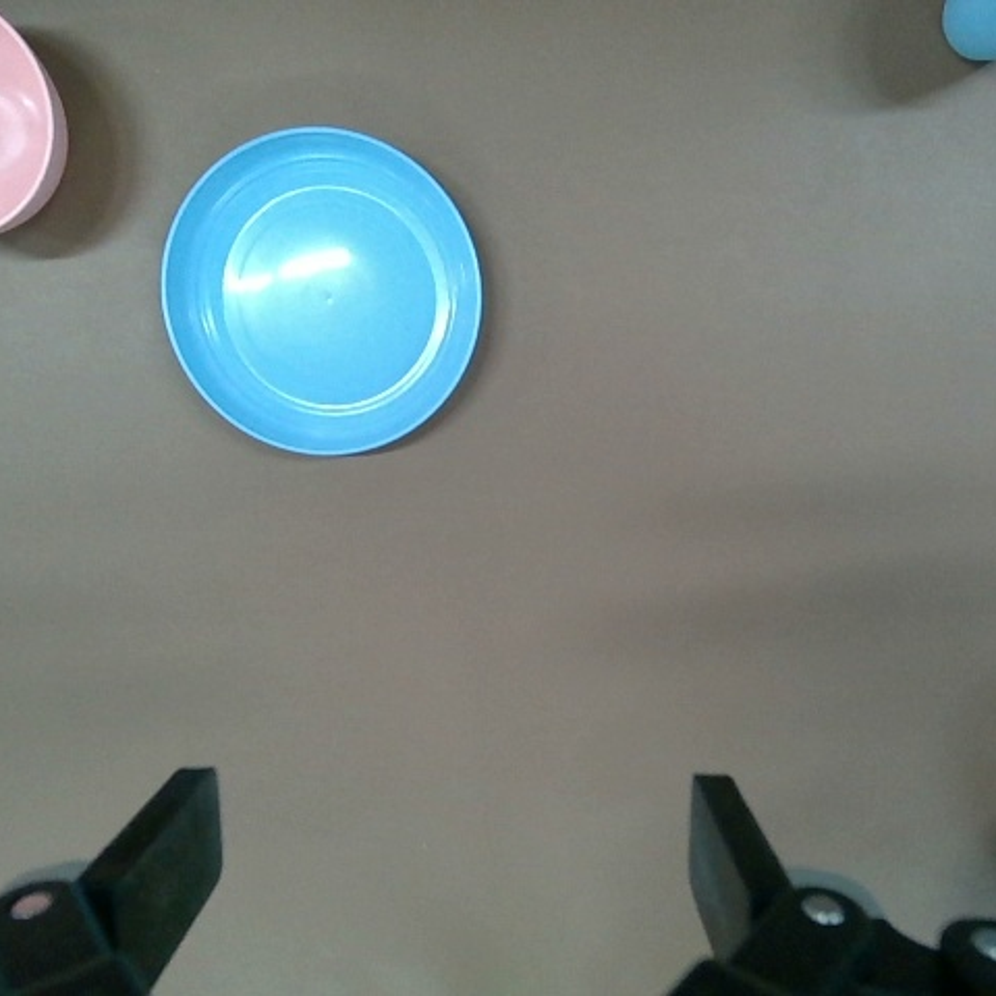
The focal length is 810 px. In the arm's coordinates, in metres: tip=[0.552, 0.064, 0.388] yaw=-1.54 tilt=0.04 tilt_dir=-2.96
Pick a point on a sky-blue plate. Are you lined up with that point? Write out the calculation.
Sky-blue plate: at (322, 291)
Going straight down, the gripper lands at: (490, 498)
Gap right in the image ≈ -0.105 m
Gap up in the image ≈ 0.137 m
Image right, in the arm's axes = (cos(yaw), sin(yaw)) = (cos(-1.54), sin(-1.54)) = (0.031, -1.000)
Image up, in the arm's axes = (-sin(yaw), cos(yaw)) = (1.000, 0.031)
Move = gap right · image right + gap up · image up = -0.105 · (0.031, -1.000) + 0.137 · (1.000, 0.031) = (0.134, 0.109) m
Target = tip + move = (0.552, 0.064) + (0.134, 0.109) = (0.686, 0.173) m
Distance to move = √(0.134² + 0.109²) = 0.173 m
Lined up (within 0.02 m)? 0.173 ≥ 0.02, so no
